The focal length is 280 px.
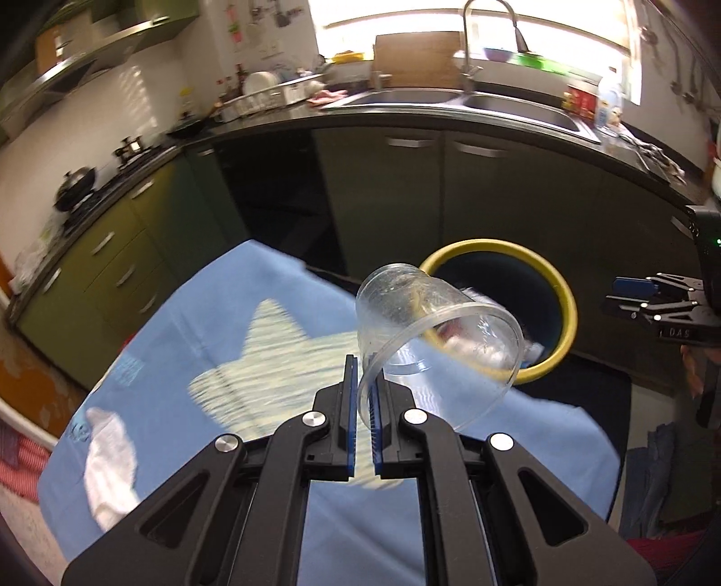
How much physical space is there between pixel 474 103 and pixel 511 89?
0.763ft

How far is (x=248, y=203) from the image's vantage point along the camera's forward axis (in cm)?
117.0

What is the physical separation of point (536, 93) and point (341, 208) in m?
0.87

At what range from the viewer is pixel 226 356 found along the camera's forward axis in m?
0.27

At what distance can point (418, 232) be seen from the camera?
82.4 cm

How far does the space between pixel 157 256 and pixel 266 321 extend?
1291mm

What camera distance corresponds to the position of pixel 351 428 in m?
0.08

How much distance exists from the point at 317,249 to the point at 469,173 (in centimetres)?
73.4

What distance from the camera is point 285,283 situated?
1.044 feet

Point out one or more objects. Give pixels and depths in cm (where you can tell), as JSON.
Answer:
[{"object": "clear plastic cup", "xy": [433, 334]}, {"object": "yellow-rimmed bin", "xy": [566, 293], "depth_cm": 30.3}, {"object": "blue tablecloth", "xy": [203, 325], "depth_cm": 29.1}, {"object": "sink", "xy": [451, 102]}, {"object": "white tissue", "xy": [108, 455]}]

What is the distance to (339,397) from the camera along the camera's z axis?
0.316 ft

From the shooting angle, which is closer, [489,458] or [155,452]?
[489,458]

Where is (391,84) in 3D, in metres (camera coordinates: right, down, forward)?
(0.136, -0.862, 0.877)

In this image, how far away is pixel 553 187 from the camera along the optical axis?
485mm

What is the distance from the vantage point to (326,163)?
78.9cm

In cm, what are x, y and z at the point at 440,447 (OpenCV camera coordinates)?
(2.2, 4.0, 6.5)

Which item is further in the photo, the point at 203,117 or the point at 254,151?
the point at 203,117
